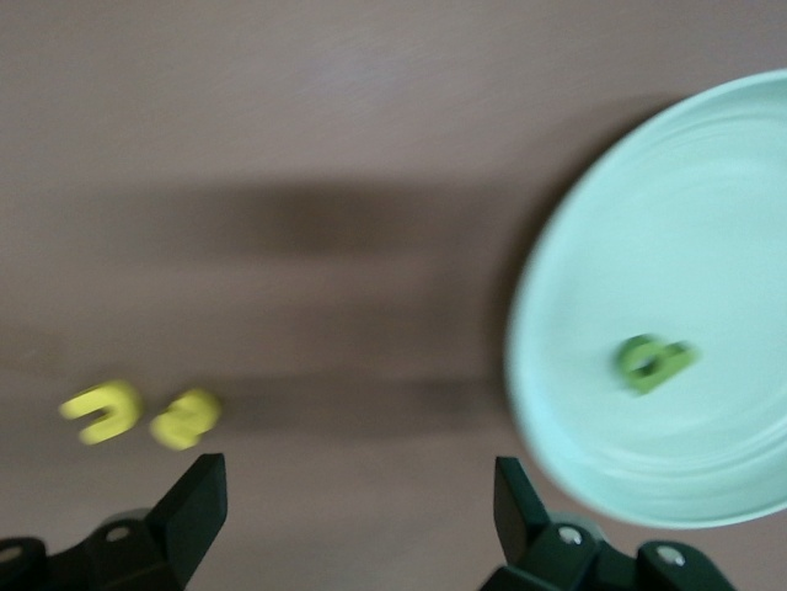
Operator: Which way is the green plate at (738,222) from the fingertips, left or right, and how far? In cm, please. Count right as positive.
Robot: +16
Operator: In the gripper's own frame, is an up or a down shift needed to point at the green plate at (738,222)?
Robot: up
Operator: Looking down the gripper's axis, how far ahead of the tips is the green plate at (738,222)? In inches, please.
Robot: 2
